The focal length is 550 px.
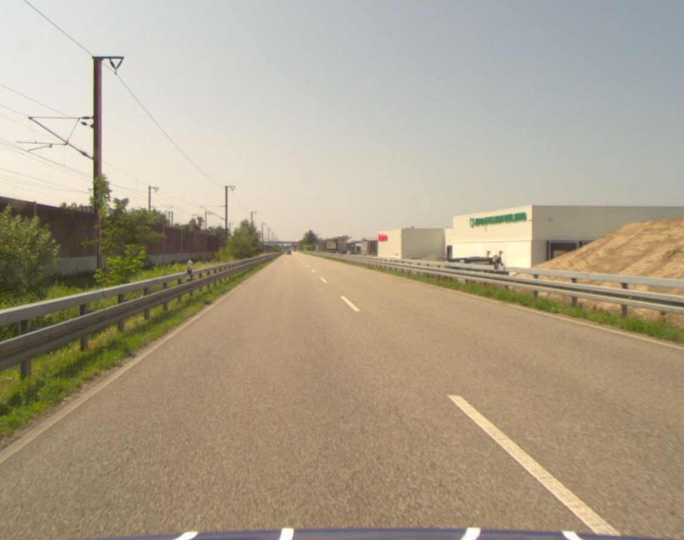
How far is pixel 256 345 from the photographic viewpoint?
31.4 feet

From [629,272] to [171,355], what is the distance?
513 inches

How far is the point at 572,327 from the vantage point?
11.4 metres

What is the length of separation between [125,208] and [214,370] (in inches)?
662

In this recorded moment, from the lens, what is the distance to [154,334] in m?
10.3

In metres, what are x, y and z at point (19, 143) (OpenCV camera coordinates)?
(-17.28, -6.72, 27.38)

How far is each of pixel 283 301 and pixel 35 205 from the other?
36.5 feet

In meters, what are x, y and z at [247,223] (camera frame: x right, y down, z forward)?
(-14.06, -6.65, 77.18)

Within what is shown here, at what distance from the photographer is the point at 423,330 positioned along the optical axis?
11043 mm

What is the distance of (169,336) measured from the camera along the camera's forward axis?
34.7 feet

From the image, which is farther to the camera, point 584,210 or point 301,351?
point 584,210

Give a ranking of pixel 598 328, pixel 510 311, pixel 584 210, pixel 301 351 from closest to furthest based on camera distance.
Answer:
1. pixel 301 351
2. pixel 598 328
3. pixel 510 311
4. pixel 584 210

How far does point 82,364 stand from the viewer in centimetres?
783

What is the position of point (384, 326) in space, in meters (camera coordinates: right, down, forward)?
(0.80, 1.17, 11.53)

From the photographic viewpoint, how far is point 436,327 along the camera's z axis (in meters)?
11.4

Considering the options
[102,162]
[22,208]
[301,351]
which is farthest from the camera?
[102,162]

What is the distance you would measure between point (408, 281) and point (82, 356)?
19.6 meters

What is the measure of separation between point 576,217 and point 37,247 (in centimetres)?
6549

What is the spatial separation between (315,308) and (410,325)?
421 cm

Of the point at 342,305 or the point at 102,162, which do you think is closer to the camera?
the point at 342,305

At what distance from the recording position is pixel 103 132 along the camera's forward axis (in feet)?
91.8

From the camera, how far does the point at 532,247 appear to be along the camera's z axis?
66.5m

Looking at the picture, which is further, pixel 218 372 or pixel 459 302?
pixel 459 302
